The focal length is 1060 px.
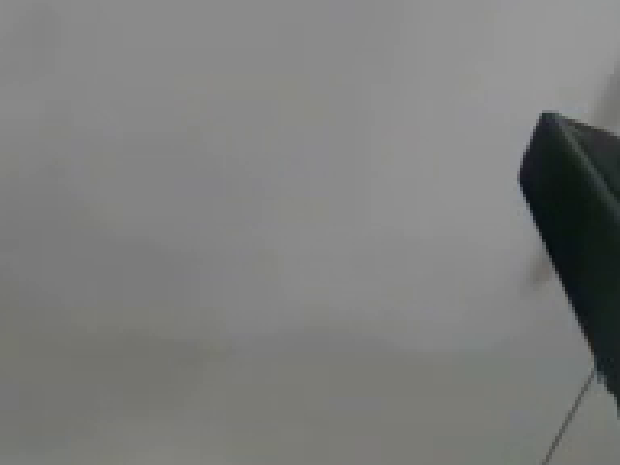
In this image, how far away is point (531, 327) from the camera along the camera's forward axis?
1.993 ft

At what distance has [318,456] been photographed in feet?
2.241

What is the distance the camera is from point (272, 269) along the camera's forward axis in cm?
53.2

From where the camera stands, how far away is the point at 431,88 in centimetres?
46.1

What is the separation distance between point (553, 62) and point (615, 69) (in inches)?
1.08

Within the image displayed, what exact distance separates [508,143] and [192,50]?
15.6 centimetres

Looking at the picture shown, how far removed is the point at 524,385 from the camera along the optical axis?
65.3cm

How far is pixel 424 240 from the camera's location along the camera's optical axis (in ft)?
1.758

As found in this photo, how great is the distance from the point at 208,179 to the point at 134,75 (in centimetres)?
6.9

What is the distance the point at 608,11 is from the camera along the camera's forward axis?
1.478 ft

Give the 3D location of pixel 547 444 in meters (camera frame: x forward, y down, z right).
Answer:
(0.719, 0.133, 0.144)

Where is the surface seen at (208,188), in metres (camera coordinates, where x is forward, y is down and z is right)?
(0.478, -0.020, -0.047)

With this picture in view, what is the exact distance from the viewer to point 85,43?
1.327 feet

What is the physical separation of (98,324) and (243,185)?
12.0 cm

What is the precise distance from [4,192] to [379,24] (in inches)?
6.90

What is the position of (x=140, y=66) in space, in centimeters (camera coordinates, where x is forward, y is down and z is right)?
(41.8, -6.7, -6.9)

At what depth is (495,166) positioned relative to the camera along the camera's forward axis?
0.506 m

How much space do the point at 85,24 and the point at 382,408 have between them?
1.106ft
